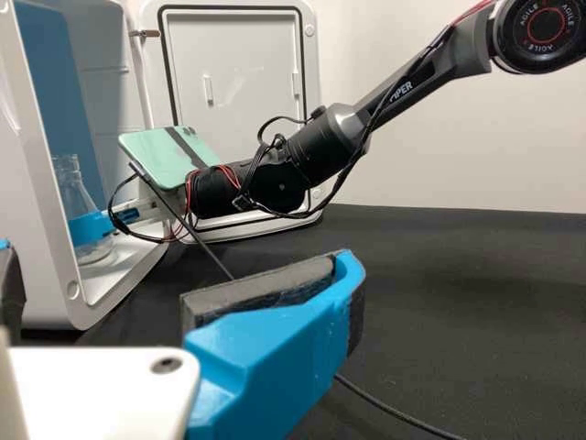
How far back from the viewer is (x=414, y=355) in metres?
0.381

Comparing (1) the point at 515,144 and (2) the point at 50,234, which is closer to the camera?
(2) the point at 50,234

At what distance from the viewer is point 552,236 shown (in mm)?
627

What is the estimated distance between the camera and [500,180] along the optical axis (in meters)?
0.749

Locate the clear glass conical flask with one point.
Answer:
[71,198]

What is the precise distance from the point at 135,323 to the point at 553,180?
70.9cm

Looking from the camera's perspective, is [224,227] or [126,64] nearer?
[126,64]

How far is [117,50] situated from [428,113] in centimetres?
52.3

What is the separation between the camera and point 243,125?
65.5 centimetres

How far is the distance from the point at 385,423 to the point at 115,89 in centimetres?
53.4

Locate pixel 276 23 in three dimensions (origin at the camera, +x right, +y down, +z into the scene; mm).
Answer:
(-21, -303, 631)

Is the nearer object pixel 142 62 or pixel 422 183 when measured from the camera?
pixel 142 62

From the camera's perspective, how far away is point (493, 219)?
708 mm

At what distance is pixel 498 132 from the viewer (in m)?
0.728

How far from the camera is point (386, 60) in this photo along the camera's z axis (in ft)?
2.439

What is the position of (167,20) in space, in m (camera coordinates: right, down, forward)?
(-0.174, -0.283, 0.584)

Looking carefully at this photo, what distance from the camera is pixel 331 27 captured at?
0.747 meters

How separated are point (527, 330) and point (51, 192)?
476 mm
